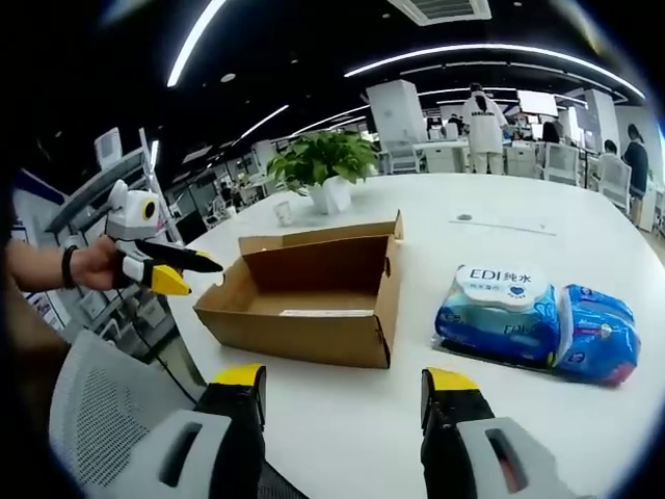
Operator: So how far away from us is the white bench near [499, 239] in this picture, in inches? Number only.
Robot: 14.4
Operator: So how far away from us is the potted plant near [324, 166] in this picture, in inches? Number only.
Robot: 23.9
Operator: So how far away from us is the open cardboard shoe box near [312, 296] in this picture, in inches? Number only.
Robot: 14.9
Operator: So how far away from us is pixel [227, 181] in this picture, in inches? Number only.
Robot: 201.4
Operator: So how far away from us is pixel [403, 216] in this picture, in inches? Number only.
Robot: 22.9
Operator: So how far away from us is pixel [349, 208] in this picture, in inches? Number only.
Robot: 30.5
